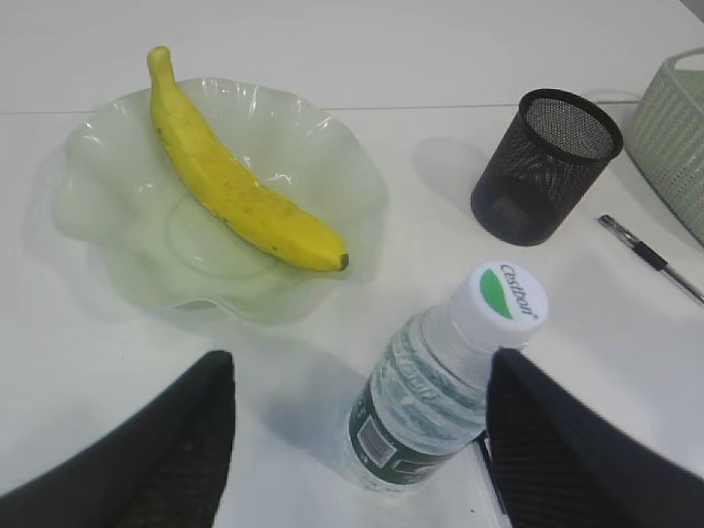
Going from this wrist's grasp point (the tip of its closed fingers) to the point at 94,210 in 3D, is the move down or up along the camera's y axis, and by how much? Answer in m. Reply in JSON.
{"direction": "up", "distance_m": 0.054}

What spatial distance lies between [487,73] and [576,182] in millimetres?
268

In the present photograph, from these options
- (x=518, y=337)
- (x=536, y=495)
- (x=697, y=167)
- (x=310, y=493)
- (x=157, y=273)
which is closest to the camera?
(x=536, y=495)

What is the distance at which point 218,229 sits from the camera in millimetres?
407

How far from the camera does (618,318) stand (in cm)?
44.3

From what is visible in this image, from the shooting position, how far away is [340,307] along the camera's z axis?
392 millimetres

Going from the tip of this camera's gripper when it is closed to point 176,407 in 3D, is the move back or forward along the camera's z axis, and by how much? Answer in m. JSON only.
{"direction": "back", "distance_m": 0.029}

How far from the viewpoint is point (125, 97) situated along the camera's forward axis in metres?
0.39

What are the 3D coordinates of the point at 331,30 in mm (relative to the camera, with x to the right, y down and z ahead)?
(-24, -245, 616)

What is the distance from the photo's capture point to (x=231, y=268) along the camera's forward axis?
38.8 centimetres

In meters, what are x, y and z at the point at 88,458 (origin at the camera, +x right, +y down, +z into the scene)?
(-0.038, 0.030, 0.078)

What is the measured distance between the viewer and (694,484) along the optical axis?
0.231 ft

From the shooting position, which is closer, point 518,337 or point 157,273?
point 518,337

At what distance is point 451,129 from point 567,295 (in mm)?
205

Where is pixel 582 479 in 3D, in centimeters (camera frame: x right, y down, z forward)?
(3.2, 3.2, 7.6)

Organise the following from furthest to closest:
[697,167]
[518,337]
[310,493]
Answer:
[697,167]
[310,493]
[518,337]

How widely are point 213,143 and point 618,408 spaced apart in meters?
0.35

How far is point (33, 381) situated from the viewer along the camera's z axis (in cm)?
31.5

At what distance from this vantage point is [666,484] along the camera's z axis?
7.0 cm

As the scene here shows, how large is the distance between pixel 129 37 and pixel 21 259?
270 mm

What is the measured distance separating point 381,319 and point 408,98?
0.904 ft

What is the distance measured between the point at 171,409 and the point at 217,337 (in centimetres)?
27.3

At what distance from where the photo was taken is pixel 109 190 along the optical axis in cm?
37.3

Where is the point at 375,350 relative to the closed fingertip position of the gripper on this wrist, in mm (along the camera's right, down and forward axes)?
(14, 41, 255)

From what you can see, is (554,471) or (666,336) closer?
(554,471)

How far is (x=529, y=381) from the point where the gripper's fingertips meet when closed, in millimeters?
37
